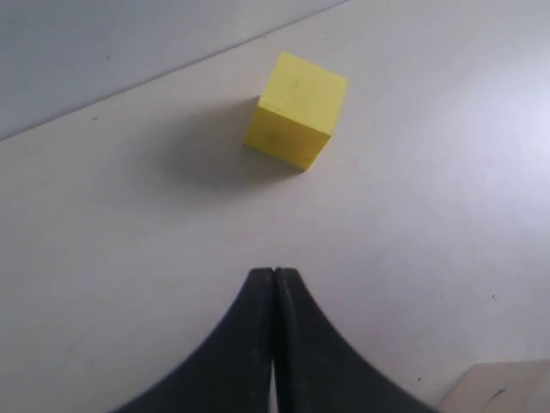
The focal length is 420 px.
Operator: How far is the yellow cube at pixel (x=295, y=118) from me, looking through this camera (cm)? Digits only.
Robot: 30.1
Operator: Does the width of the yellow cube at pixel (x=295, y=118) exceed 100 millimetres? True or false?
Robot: false
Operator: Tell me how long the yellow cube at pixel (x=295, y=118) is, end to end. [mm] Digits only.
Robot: 80
